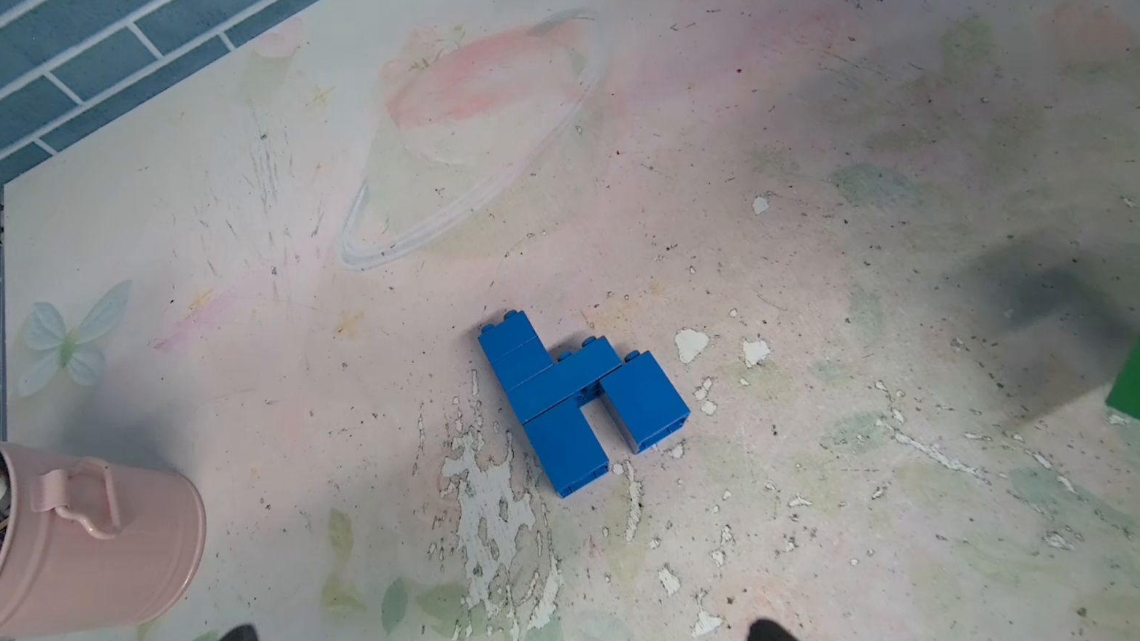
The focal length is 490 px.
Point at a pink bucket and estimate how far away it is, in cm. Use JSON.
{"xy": [106, 525], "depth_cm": 25.5}
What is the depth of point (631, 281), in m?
0.31
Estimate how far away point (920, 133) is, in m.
0.30
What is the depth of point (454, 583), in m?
0.28
